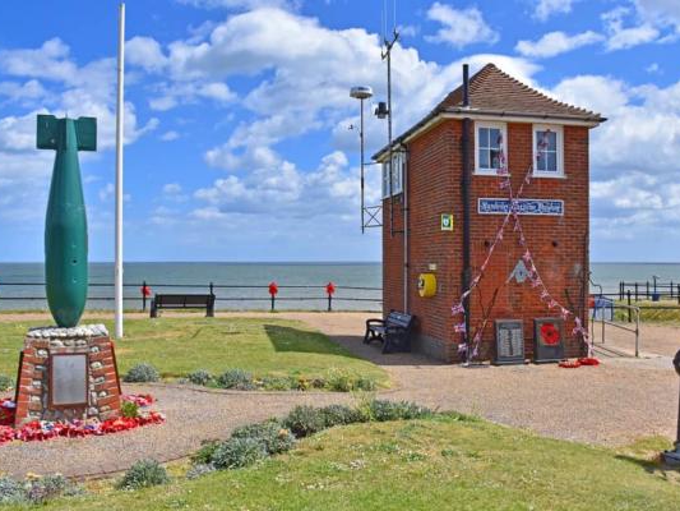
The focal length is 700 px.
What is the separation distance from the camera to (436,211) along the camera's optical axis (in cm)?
1399

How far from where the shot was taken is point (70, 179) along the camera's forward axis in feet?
28.0

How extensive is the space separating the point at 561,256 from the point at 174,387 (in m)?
8.02

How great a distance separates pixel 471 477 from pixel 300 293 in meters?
59.1

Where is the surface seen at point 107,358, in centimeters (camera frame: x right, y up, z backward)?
(-278, -123, -847)

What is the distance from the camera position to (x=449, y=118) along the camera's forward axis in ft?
43.8

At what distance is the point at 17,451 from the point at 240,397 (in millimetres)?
3127

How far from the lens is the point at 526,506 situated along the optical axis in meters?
4.75

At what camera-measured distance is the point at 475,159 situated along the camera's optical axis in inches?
536

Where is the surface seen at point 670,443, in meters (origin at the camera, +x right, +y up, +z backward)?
(3.55, -2.02, -7.44)

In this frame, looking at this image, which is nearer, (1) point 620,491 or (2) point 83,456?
(1) point 620,491

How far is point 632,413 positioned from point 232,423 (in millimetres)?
5103

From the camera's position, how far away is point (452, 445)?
6447 millimetres

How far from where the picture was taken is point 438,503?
479cm

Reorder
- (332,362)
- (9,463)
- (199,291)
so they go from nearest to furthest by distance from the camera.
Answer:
(9,463) → (332,362) → (199,291)

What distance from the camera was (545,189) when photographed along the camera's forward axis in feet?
45.7

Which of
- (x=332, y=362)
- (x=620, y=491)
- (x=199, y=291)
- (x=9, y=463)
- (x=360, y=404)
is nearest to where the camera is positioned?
(x=620, y=491)

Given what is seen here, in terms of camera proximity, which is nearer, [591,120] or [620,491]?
[620,491]

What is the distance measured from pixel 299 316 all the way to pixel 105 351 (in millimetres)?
15938

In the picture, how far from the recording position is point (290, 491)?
16.9 feet

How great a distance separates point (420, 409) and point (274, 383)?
3099mm

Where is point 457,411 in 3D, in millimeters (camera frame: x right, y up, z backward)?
(1432, -1905, -8510)

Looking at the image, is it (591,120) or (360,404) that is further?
(591,120)
